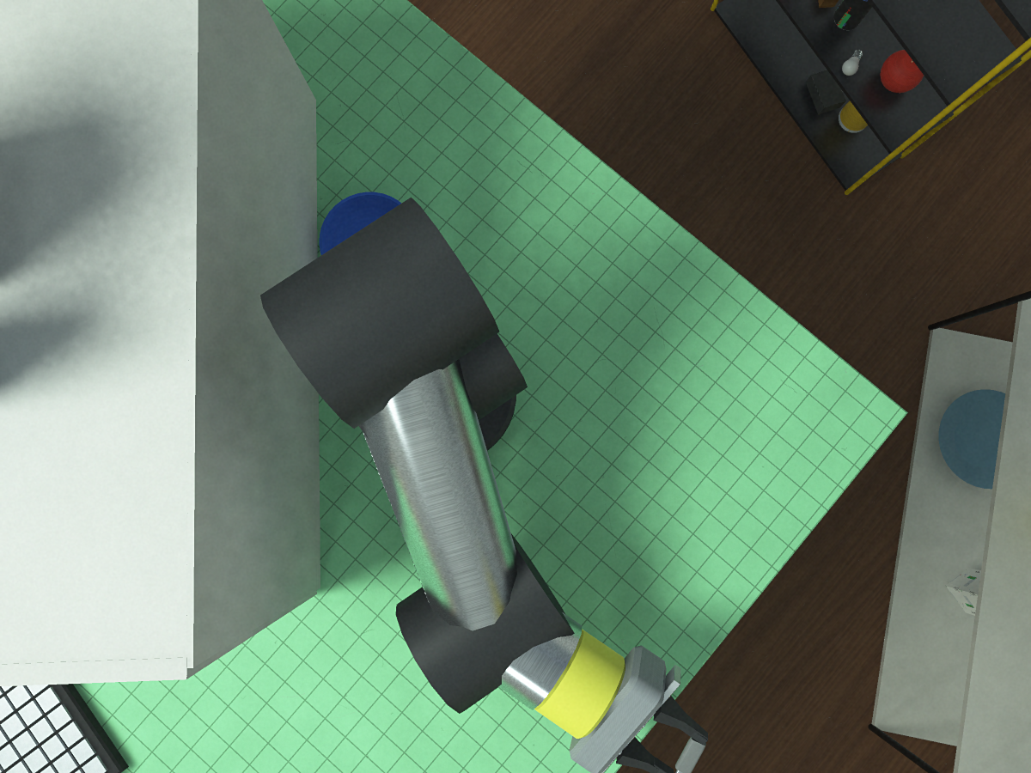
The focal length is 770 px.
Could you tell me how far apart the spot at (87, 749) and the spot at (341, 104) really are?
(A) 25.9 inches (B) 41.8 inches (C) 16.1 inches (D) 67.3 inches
A
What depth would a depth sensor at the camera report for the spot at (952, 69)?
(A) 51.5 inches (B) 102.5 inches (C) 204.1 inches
A
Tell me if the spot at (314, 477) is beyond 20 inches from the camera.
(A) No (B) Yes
B
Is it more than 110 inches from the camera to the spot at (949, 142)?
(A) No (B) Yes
A
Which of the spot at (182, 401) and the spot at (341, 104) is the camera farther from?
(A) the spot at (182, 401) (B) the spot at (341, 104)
B
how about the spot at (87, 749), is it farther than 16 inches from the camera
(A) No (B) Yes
B
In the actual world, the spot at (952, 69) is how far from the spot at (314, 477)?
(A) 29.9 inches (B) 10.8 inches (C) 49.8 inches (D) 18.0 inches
C
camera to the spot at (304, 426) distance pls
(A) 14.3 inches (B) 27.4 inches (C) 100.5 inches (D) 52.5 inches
B
